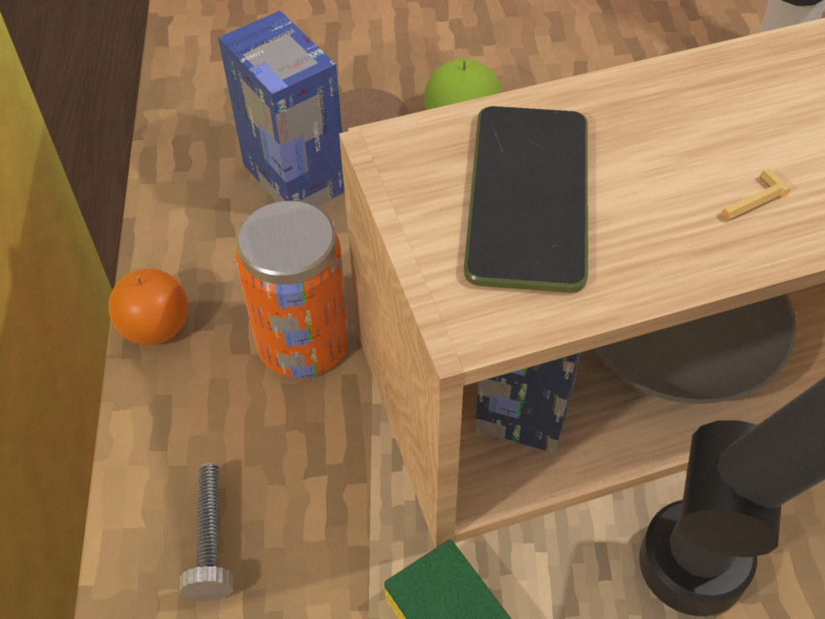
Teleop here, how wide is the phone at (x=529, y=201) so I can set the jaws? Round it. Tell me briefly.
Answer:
Approximately 7 cm.
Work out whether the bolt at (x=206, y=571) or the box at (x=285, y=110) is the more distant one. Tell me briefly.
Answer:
The box, I'd say.
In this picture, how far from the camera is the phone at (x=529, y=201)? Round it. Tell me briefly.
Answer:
Roughly 65 cm.
